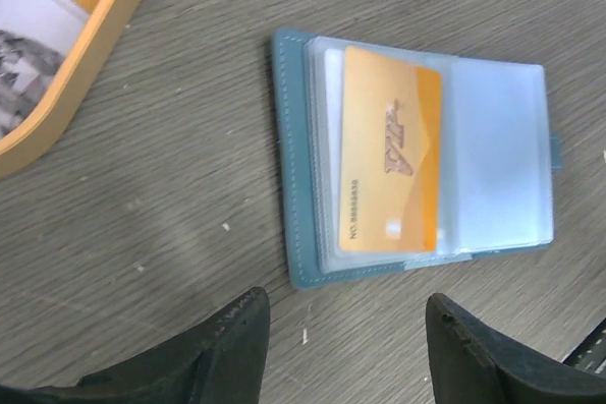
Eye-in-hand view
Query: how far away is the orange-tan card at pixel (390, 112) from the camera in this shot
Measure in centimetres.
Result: I'd estimate 19.3 centimetres.
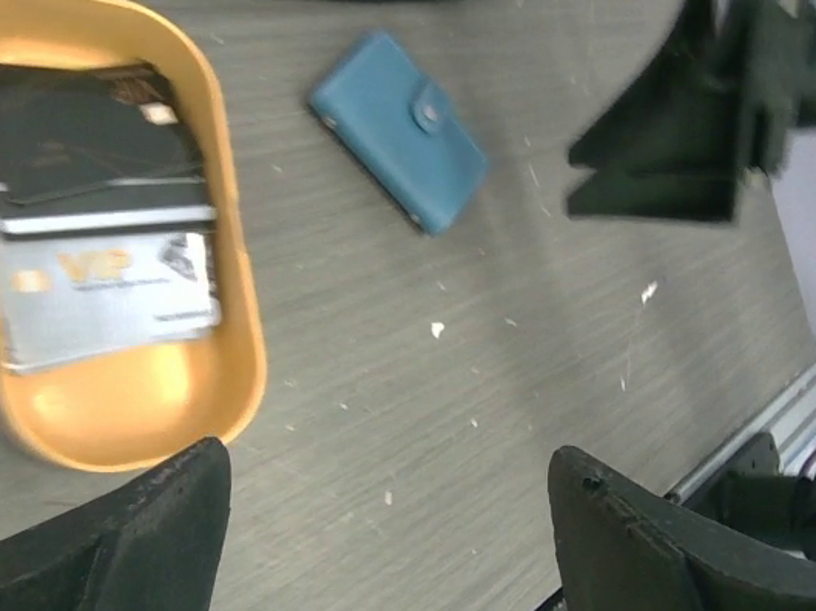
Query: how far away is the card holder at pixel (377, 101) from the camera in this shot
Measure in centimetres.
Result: I'd estimate 37.4 centimetres.
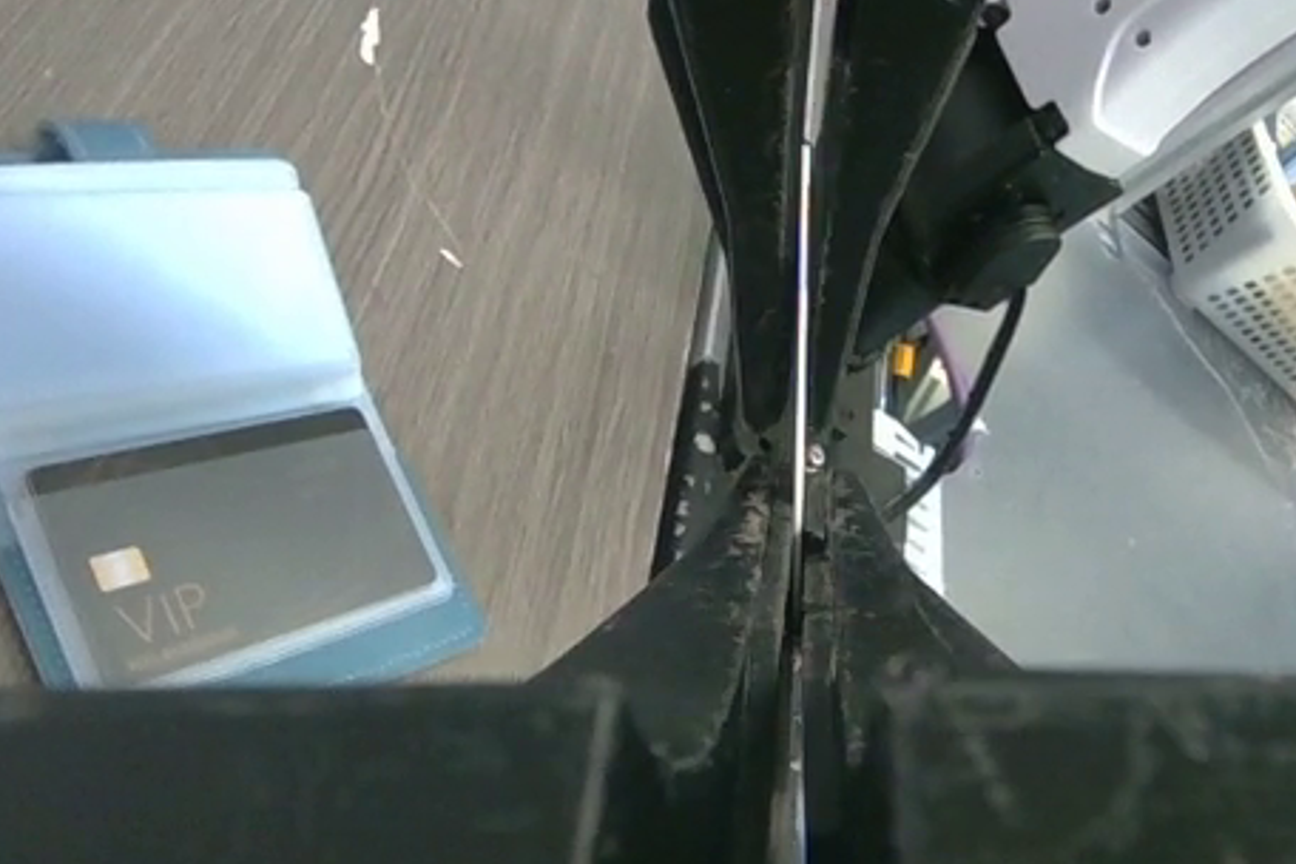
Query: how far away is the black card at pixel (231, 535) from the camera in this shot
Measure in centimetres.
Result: I'd estimate 29.1 centimetres.
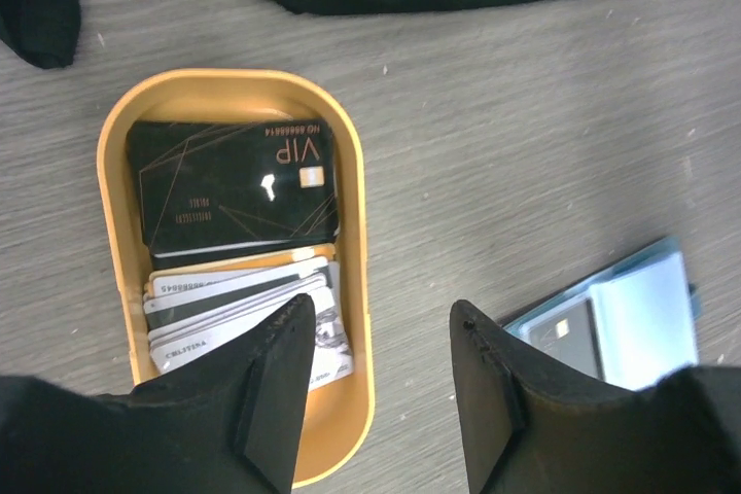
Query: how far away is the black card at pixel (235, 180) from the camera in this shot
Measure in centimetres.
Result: I'd estimate 19.8 centimetres.
